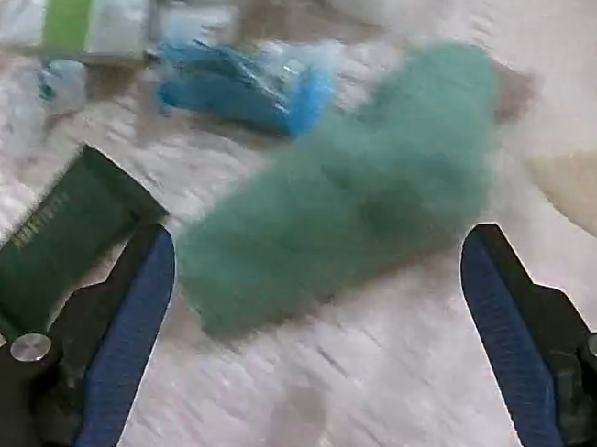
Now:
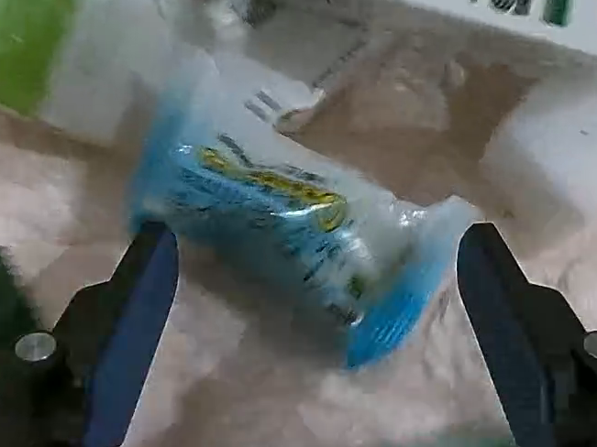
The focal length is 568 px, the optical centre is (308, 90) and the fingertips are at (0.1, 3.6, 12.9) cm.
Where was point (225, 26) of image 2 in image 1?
[174, 3]
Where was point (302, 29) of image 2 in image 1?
out of view
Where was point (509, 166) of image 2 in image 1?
out of view
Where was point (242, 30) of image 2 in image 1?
[183, 3]
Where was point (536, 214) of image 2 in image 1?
[365, 11]
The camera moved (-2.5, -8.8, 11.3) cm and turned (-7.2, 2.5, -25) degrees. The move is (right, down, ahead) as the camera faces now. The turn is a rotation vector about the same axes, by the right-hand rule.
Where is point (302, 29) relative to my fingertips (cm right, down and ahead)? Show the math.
In image 1: out of view, so can't triangulate
Depth by eye ≈ 14.8 cm
Right of the camera = (x − centre x) × depth ÷ focal length = (302 − 308) × 14.8 ÷ 568 = -0.2 cm
Down from the camera = (y − centre y) × depth ÷ focal length = (29 − 90) × 14.8 ÷ 568 = -1.6 cm
From the fingertips = (right, down, depth) − fingertips = (-0.2, -1.6, 14.8) − (0.1, 3.6, 12.9) = (-0.3, -5.2, 1.9) cm
Between the fingers? no
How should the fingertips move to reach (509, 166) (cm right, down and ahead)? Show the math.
In image 1: out of view, so can't triangulate
Depth by eye ≈ 13.6 cm
Right of the camera ≈ 5.1 cm
Down from the camera ≈ 1.9 cm
From the fingertips = (right, down, depth) − fingertips = (5.1, 1.9, 13.6) − (0.1, 3.6, 12.9) = (5.0, -1.7, 0.7) cm
Between the fingers? maybe
